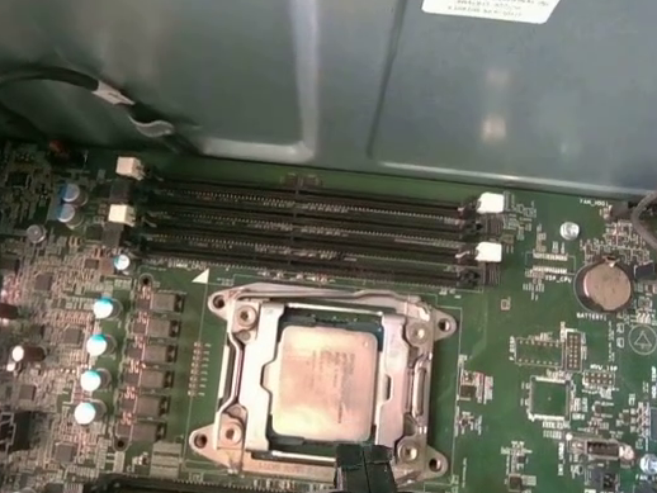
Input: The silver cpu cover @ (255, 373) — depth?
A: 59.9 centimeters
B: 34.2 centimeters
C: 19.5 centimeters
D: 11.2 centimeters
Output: C: 19.5 centimeters
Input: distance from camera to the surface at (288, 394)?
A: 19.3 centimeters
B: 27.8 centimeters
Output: A: 19.3 centimeters
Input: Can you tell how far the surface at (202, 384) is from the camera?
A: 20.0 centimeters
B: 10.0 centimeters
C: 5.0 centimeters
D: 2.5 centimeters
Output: A: 20.0 centimeters
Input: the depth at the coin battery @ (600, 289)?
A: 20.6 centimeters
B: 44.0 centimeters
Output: A: 20.6 centimeters
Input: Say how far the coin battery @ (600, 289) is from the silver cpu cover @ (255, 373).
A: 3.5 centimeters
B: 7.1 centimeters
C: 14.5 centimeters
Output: C: 14.5 centimeters
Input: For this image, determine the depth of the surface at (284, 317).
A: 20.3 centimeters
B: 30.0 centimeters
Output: A: 20.3 centimeters
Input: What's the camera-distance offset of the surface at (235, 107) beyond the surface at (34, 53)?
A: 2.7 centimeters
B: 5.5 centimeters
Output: A: 2.7 centimeters
